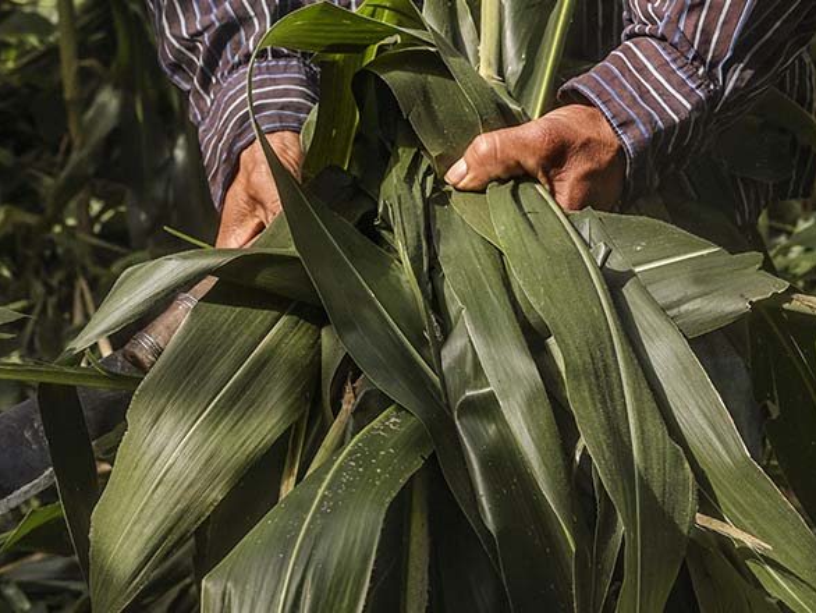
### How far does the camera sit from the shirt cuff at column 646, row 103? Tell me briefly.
Roughly 1.47m.

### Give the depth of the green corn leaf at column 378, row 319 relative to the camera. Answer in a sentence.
It's 1.38m away.

